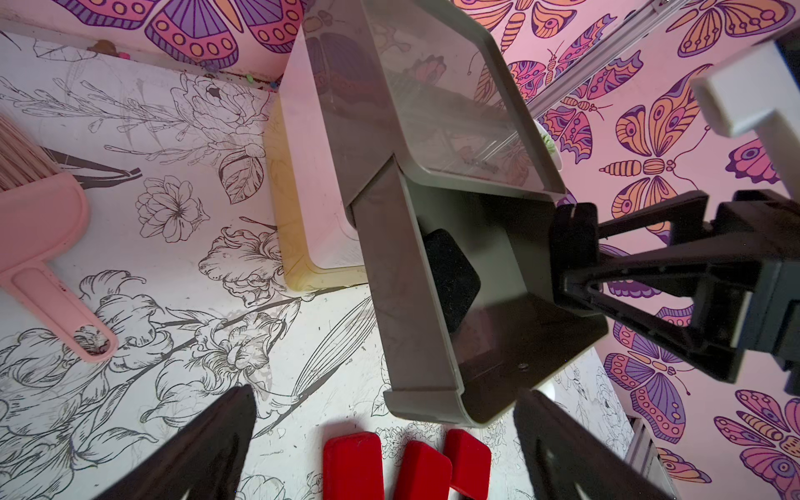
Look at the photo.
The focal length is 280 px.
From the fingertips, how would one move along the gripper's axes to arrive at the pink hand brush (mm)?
Left 258 mm, up 22 mm, forward 147 mm

